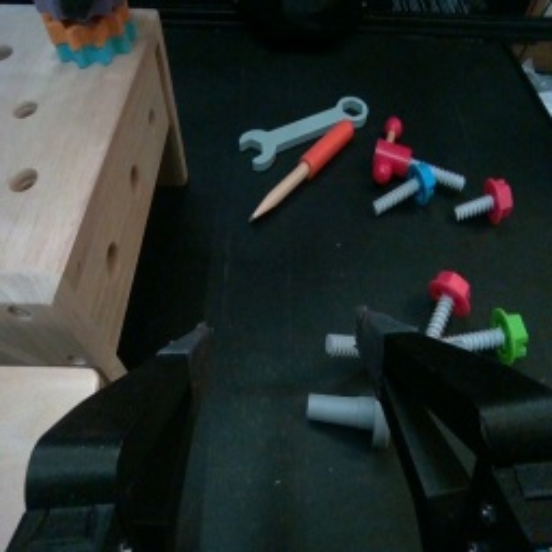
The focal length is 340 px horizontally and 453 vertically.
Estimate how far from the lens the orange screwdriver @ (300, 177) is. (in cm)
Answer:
I'd say 31.3 cm.
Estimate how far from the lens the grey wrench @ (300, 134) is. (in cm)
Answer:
I'd say 34.2 cm.
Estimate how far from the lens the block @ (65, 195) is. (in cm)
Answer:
I'd say 16.0 cm.
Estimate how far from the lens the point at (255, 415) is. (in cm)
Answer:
I'd say 22.9 cm.
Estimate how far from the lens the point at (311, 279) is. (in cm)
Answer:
I'd say 27.6 cm.
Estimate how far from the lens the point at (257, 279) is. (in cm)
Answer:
I'd say 27.6 cm.
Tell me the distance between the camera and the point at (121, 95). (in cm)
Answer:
Around 19.6 cm.
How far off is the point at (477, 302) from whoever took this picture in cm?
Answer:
26.8 cm.
